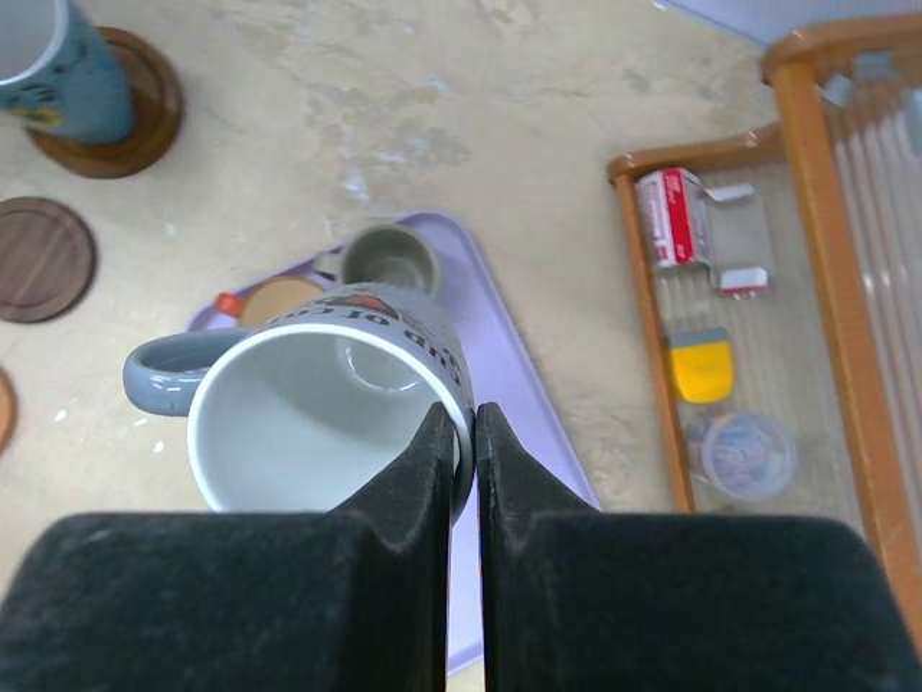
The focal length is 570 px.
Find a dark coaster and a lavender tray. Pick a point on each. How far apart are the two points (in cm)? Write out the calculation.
Dark coaster: pixel (46, 241), depth ≈ 39.8 cm
Lavender tray: pixel (494, 349), depth ≈ 42.0 cm
Offset across the image ≈ 32.9 cm
Depth offset = 42.0 − 39.8 = 2.2 cm
Straight-line distance = √(offset across the image² + depth offset²) = √(32.9² + 2.2²) = 33.0 cm
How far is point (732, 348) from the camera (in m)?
0.43
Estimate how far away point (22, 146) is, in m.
0.41
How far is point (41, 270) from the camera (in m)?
0.40
